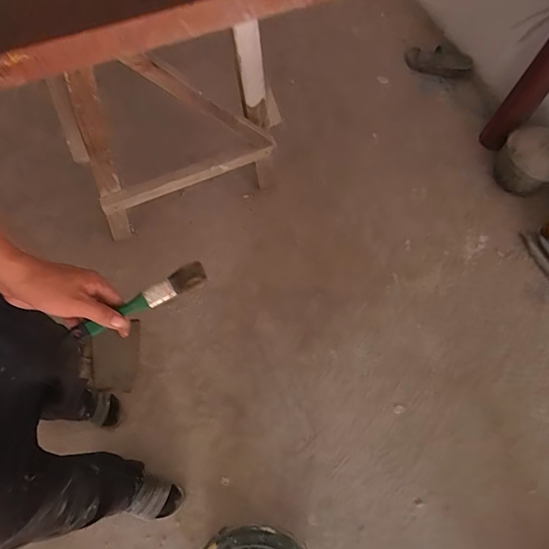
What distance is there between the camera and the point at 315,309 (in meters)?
1.391

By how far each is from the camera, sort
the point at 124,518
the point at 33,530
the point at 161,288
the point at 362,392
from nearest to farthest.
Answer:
the point at 161,288
the point at 33,530
the point at 124,518
the point at 362,392

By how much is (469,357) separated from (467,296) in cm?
22.7

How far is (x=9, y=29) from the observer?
162.5 cm

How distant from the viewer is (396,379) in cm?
132.2

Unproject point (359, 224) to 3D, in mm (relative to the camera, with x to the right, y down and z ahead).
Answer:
(306, -174, 1571)

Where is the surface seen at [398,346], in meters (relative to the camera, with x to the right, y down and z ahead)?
(0.402, 0.241, 1.380)

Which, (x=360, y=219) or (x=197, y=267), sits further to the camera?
(x=360, y=219)

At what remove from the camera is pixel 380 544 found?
1132mm

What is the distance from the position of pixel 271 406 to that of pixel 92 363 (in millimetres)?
876

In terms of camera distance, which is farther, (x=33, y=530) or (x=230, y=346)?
(x=230, y=346)

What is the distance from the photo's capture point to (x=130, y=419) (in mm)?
1199

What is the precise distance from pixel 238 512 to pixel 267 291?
2.265ft

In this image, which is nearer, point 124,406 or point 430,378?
point 124,406

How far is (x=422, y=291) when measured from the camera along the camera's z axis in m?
1.488

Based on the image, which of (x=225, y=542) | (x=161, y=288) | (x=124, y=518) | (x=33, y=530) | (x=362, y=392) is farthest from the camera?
(x=362, y=392)

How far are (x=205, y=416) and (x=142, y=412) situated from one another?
199 millimetres

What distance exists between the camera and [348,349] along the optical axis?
1.357 metres

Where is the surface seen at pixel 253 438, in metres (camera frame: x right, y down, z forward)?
(-0.066, 0.507, 1.224)

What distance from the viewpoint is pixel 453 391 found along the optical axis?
1.313 meters

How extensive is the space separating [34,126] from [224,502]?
5.283 ft

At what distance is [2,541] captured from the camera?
50.8 cm

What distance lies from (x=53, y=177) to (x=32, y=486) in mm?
1484
